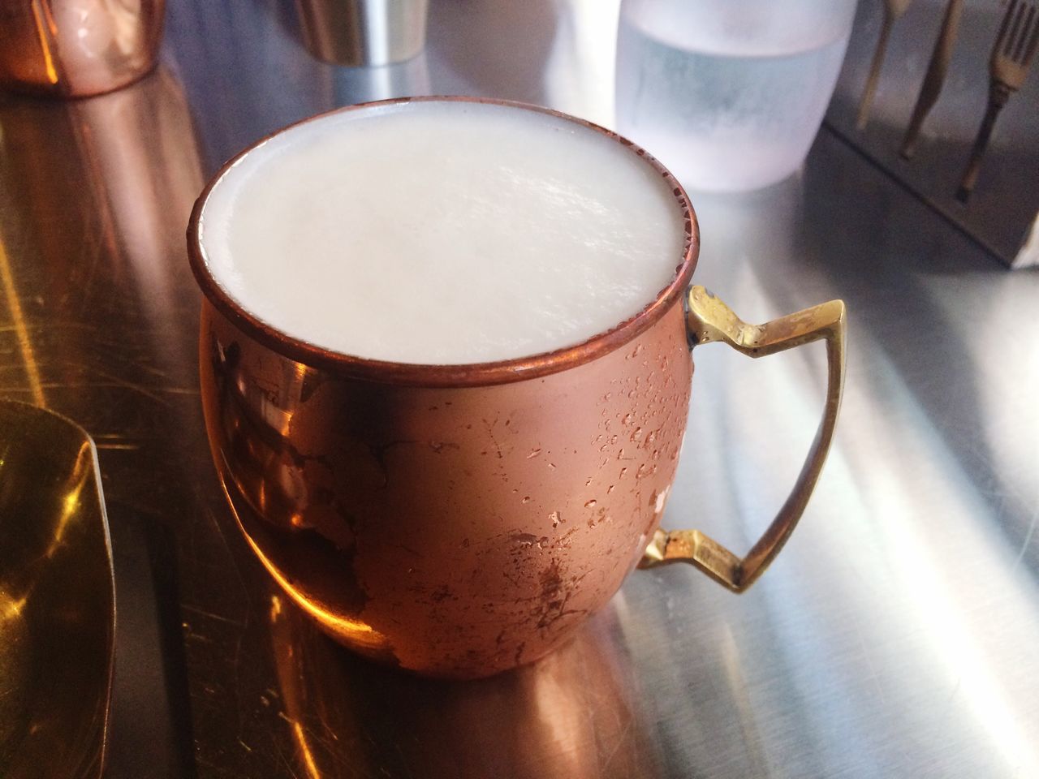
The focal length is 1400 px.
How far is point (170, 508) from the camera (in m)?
0.328
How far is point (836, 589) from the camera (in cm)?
32.0
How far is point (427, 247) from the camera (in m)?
0.249
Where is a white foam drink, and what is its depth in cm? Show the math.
Position in the image: (441, 234)
Edges: (200, 230), (682, 234)
Size in the image = √((682 − 200)² + (234 − 230)²) = 482 px
True size ≈ 8.7 cm
Distance = focal length × true size / size in the image = 1400 × 8.7 / 482 = 25.3 cm
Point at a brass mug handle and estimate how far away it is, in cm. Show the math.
Position in the image: (760, 345)
Edges: (722, 584), (786, 316)
Size in the image = √((786 − 722)² + (584 − 316)²) = 276 px
True size ≈ 5.2 cm
Distance = focal length × true size / size in the image = 1400 × 5.2 / 276 = 26.4 cm
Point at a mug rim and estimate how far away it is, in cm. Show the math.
Position in the image: (449, 370)
Edges: (204, 291), (690, 278)
Size in the image = √((690 − 204)² + (291 − 278)²) = 486 px
True size ≈ 7.8 cm
Distance = focal length × true size / size in the image = 1400 × 7.8 / 486 = 22.5 cm
